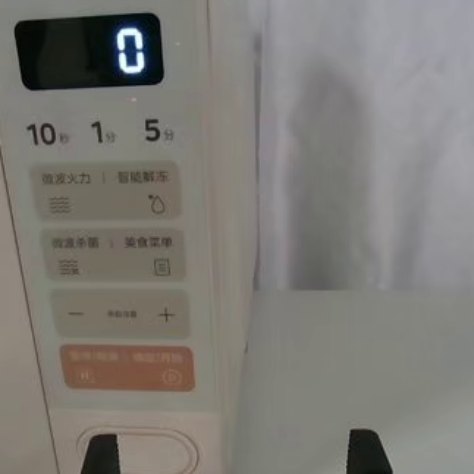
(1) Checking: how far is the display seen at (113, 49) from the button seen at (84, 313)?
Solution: 4.2 in.
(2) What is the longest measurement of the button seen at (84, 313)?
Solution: 2.3 in.
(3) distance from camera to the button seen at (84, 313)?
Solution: 9.6 in.
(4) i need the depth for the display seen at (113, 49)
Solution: 8.0 in.
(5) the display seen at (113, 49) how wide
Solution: 0.9 in.
